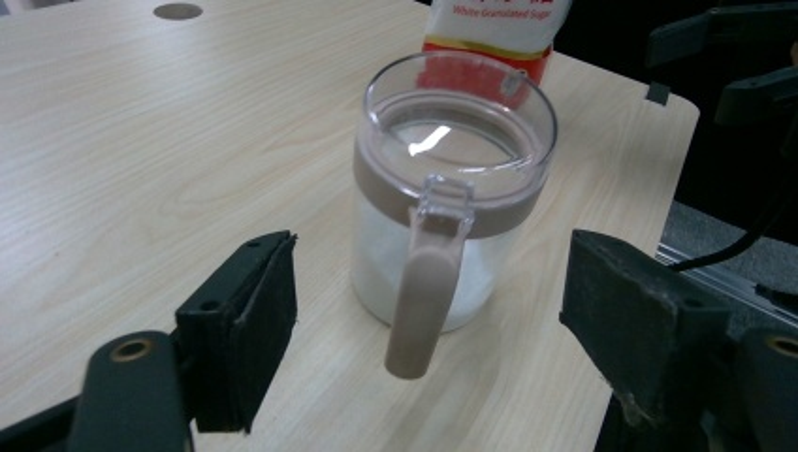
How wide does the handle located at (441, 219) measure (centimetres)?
About 1.8 centimetres across.
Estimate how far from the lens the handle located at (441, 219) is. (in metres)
It's roughly 0.130 metres from the lens.
